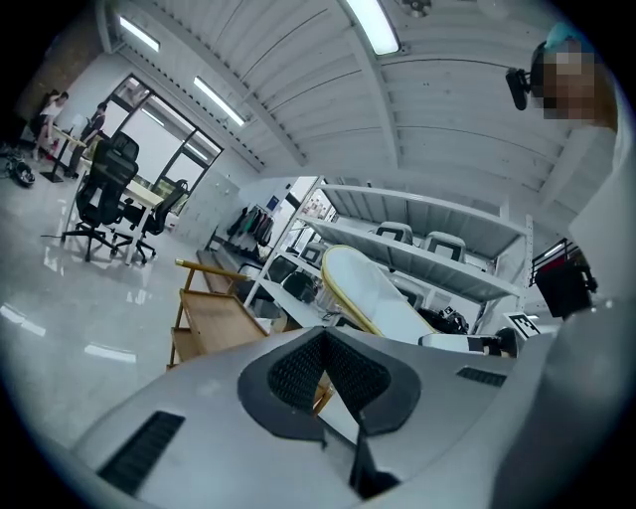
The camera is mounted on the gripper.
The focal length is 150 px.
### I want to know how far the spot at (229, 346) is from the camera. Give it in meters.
0.40 m

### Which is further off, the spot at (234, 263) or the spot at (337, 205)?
the spot at (234, 263)

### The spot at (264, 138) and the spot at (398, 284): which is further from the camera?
the spot at (264, 138)

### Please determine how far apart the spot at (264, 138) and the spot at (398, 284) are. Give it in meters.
3.67 m

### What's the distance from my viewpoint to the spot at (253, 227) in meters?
4.04 m

